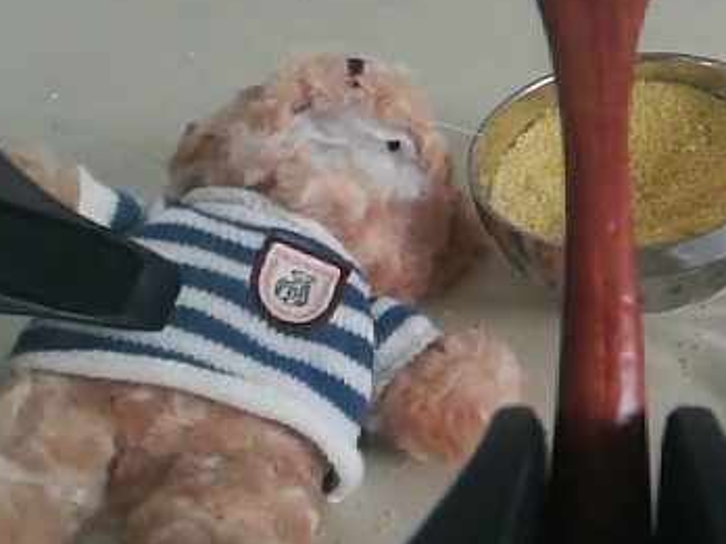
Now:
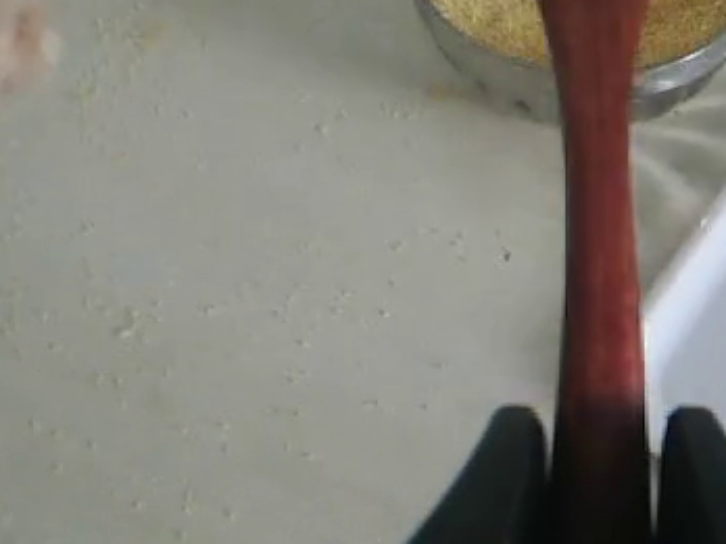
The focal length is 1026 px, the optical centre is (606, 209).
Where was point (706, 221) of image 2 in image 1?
out of view
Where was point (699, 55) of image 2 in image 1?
out of view
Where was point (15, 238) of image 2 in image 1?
hidden
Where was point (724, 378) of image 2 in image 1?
out of view
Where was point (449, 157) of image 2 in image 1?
[528, 360]
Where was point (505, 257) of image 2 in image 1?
hidden
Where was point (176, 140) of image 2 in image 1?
hidden
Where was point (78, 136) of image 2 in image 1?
hidden
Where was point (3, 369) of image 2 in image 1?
out of view
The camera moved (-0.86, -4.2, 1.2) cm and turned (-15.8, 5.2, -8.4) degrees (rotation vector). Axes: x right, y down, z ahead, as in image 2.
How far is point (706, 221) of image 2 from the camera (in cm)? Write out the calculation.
Same point in image 1: out of view, so can't triangulate
Depth ≈ 39.0 cm
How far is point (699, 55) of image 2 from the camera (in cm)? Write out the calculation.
Same point in image 1: out of view, so can't triangulate
Depth ≈ 36.1 cm
